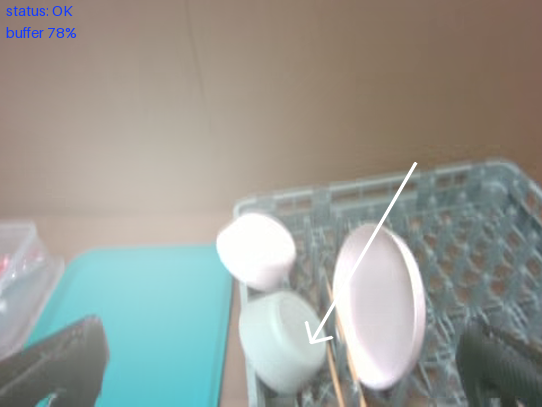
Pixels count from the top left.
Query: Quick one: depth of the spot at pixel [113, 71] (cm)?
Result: 57.6 centimeters.
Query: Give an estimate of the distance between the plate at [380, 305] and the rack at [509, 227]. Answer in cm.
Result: 32.1 centimeters.
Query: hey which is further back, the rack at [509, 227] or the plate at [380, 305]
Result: The rack.
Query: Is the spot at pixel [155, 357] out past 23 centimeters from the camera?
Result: Yes.
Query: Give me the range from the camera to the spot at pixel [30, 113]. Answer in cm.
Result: 63.8 centimeters.
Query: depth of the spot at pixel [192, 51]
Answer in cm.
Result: 54.7 centimeters.
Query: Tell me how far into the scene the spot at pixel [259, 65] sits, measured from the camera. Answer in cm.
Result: 55.6 centimeters.
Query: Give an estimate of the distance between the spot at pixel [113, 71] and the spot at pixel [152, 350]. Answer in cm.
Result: 43.0 centimeters.
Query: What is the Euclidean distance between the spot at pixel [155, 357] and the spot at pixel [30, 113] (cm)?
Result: 46.5 centimeters.
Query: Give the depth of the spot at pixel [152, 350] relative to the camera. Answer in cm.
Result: 54.5 centimeters.
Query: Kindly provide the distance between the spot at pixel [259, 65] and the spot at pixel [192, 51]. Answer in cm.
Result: 10.1 centimeters.
